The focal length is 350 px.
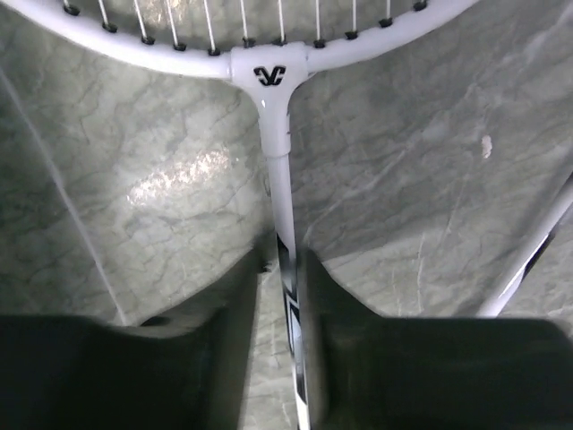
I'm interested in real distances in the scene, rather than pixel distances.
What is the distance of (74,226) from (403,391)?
14.9 cm

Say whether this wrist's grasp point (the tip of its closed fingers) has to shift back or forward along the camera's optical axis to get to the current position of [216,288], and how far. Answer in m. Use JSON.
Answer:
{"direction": "back", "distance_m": 0.050}

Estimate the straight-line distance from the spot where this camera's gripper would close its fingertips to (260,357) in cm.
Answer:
7.6

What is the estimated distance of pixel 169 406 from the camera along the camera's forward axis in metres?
0.057

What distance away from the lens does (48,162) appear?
0.125 metres

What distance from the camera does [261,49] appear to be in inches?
3.62

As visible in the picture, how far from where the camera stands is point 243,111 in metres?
0.114

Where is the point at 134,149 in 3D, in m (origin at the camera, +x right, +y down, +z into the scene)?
(-0.055, -0.022, 0.122)

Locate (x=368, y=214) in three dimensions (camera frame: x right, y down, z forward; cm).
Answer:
(2.9, 0.0, 13.8)

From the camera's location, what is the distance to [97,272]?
157mm

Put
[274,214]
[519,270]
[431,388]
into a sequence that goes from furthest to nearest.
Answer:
[519,270]
[274,214]
[431,388]

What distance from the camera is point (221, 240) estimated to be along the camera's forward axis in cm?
14.5

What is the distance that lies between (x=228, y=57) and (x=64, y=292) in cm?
13.9

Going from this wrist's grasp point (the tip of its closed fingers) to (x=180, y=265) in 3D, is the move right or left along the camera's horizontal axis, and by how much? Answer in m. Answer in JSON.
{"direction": "left", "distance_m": 0.044}

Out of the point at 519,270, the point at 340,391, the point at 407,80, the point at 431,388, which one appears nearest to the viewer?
the point at 431,388

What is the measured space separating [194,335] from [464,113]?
0.345 ft

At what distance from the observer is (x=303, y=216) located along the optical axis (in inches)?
5.44

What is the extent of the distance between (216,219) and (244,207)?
1.3cm

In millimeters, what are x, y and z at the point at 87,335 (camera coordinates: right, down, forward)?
(-21, 12, 35)

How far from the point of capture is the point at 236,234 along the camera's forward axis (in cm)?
14.3

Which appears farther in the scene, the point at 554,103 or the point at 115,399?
the point at 554,103

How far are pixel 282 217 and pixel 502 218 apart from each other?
0.087 m

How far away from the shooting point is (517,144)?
0.120 meters

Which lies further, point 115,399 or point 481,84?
point 481,84

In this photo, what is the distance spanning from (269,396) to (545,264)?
0.168 m

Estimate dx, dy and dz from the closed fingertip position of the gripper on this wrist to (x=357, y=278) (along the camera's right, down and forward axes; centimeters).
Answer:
(3.4, 1.1, 0.8)

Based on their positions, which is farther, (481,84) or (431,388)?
(481,84)
